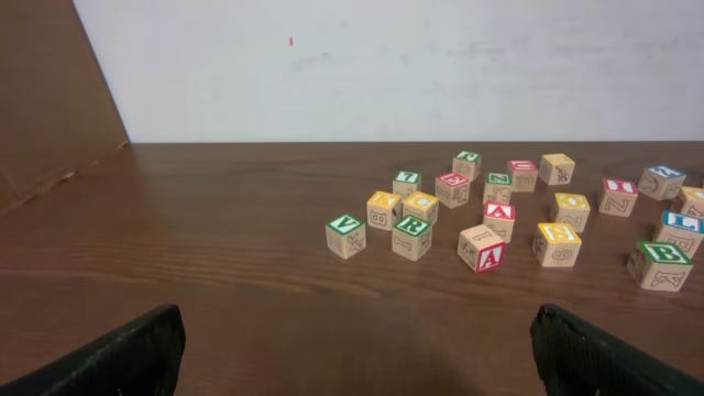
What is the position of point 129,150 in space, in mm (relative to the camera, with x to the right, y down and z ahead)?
(-422, -91, 663)

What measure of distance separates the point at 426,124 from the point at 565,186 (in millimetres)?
234

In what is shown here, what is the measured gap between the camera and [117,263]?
1.245ft

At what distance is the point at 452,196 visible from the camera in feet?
1.383

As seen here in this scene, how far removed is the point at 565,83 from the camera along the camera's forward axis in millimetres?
536

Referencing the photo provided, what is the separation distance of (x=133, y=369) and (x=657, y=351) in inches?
13.05

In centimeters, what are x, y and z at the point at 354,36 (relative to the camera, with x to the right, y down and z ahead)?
(0.0, -24.7, 54.3)

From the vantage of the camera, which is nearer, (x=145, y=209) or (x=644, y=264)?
(x=644, y=264)

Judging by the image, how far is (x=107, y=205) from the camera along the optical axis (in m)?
0.488

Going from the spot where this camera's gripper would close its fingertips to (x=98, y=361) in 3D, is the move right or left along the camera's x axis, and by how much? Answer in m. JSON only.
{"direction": "left", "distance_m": 0.047}

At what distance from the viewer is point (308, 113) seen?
61.6cm

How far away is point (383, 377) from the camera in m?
0.253

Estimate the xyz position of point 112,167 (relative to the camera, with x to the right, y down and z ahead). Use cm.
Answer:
(-40.8, -5.2, 59.8)

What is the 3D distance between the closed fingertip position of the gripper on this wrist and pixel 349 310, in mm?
221

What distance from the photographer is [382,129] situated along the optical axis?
0.612 metres

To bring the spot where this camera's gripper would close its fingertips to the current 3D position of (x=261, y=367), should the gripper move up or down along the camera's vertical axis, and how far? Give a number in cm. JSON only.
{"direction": "down", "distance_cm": 9.3}

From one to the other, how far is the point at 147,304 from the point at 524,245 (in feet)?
1.210

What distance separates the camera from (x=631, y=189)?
388 millimetres

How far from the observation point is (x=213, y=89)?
2.028 ft

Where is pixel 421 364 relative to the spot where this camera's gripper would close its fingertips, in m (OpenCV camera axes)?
(0.050, 0.088, 0.165)

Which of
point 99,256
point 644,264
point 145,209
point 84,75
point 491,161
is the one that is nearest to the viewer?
point 644,264

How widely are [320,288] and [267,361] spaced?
0.266ft

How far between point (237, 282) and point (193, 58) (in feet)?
1.418

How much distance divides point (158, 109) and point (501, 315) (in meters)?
0.653

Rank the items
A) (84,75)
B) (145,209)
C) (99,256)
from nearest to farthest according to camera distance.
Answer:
(99,256) < (145,209) < (84,75)

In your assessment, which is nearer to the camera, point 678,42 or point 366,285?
point 366,285

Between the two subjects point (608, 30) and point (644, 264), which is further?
point (608, 30)
